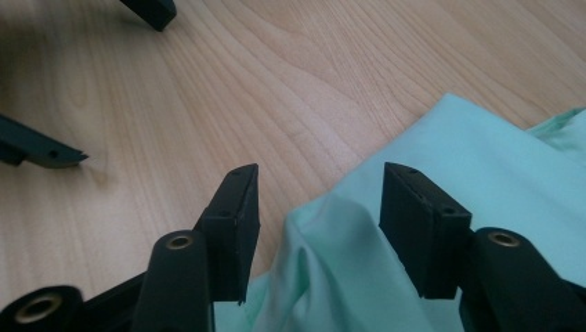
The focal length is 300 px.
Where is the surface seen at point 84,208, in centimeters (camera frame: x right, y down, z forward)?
(-9.2, 1.8, 13.3)

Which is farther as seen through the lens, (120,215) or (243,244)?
(120,215)

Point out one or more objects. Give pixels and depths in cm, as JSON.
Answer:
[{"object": "cloth", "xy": [484, 180], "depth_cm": 14.9}]

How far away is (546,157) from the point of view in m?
0.16

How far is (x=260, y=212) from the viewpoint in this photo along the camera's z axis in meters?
0.14

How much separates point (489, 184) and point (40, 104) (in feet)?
0.76

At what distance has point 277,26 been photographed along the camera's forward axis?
0.610ft

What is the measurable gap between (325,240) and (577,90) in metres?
0.19

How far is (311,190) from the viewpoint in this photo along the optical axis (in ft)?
0.47

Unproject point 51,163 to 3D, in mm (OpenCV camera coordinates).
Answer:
(-101, -1, 125)

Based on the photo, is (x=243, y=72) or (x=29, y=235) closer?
(x=29, y=235)

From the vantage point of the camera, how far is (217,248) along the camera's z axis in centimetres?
7.0

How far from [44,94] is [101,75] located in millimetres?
29

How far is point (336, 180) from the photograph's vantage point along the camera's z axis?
145mm

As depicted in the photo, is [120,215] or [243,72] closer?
[120,215]

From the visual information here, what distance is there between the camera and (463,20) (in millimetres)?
198

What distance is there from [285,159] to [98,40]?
0.433 ft

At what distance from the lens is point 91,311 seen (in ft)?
0.19
